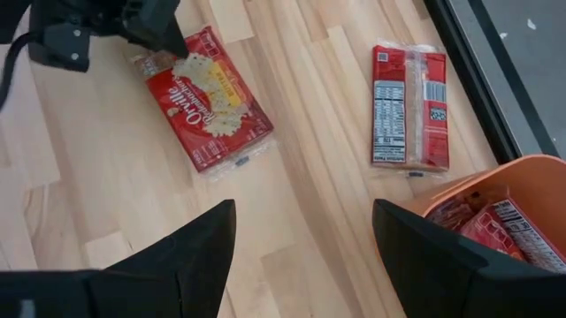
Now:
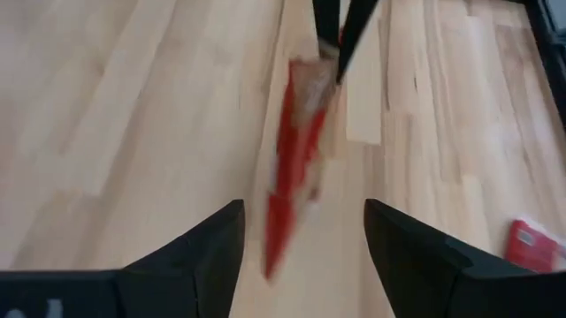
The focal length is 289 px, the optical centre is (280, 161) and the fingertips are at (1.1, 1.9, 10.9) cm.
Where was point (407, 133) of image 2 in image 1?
[271, 14]
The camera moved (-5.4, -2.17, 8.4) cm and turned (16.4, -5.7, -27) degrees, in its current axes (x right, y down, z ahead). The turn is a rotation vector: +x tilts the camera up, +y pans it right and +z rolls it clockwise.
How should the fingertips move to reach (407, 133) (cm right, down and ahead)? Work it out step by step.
Match in image 1: (271, 14)
Lens distortion: small
Without the rotation = (271, 14) rotated by (-16.4, 5.7, 27) degrees = (343, 120)
Shift in x = 343 − 407 = -64 px
Pixels from centre = 343 − 280 = 63 px
Depth = (focal length × move right − pixels from centre × move ahead) ÷ shift = (289 × (-5.4) − 63 × 8.4) ÷ (-64) = (-1560.6 − 529.2) ÷ (-64) = -2089.8 ÷ (-64) = 32.7 cm
Right of the camera = (x − centre x) × depth ÷ focal length = (407 − 280) × 32.7 ÷ 289 = 14.4 cm
Down from the camera = (y − centre y) × depth ÷ focal length = (133 − 161) × 32.7 ÷ 289 = -3.2 cm
Offset = (right, down, depth) − fingertips = (14.4, -3.2, 32.7) − (1.1, 1.9, 10.9) = (13.3, -5.1, 21.8) cm
Between the fingers? no
